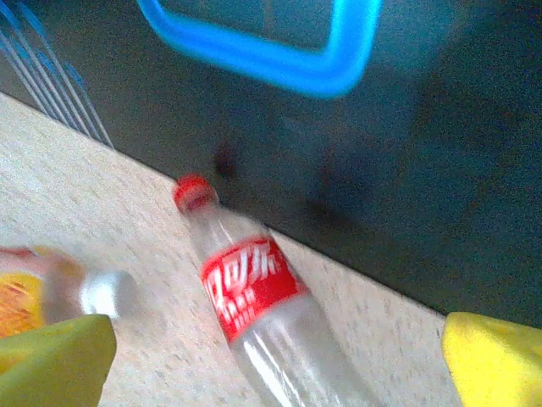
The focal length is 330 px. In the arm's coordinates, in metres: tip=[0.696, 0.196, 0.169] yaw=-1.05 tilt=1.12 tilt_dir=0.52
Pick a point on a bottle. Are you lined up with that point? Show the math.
Bottle: at (47, 288)
Spot straight below the gripper: (277, 404)
Offset right in the image ≈ -0.135 m
Offset up in the image ≈ 0.051 m
Image right, in the arm's axes = (cos(yaw), sin(yaw)) = (cos(-1.05), sin(-1.05)) = (0.498, -0.867)
Image up, in the arm's axes = (-sin(yaw), cos(yaw)) = (0.867, 0.498)
Move = offset right · image right + offset up · image up = -0.135 · (0.498, -0.867) + 0.051 · (0.867, 0.498) = (-0.023, 0.142) m
Goal = tip + move = (0.696, 0.196) + (-0.023, 0.142) = (0.673, 0.338) m
Length of the move = √((-0.023)² + 0.142²) = 0.144 m
Lined up (within 0.02 m)? 0.144 ≥ 0.02, so no
